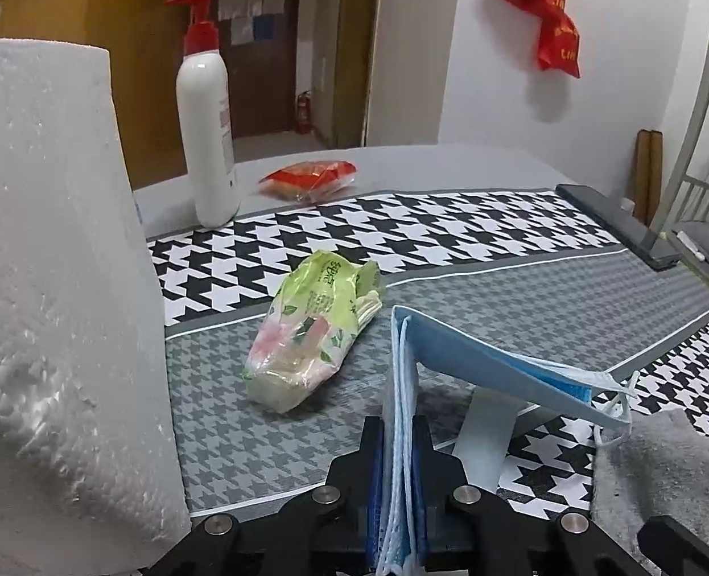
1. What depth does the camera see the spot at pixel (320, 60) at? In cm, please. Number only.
267.3
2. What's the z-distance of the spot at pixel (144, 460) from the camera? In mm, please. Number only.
90
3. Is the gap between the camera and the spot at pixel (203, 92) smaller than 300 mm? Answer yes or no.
Yes
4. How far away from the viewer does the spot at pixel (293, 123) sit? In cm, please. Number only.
338.0
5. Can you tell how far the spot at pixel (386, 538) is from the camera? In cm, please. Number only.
7.6
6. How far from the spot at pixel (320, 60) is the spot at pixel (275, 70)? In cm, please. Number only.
58.9
